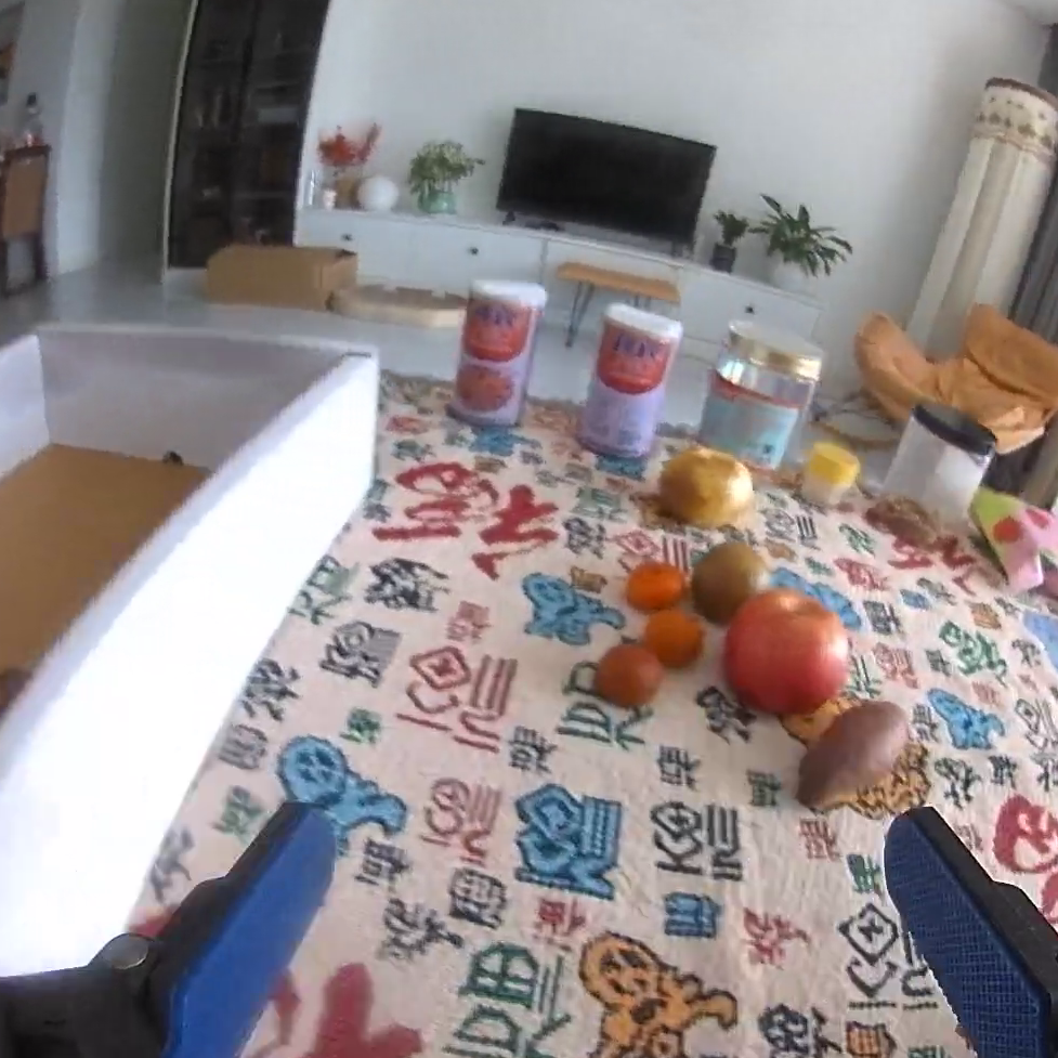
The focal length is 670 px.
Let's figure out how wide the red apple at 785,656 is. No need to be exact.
64 millimeters
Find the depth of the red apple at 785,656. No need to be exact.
320 millimeters
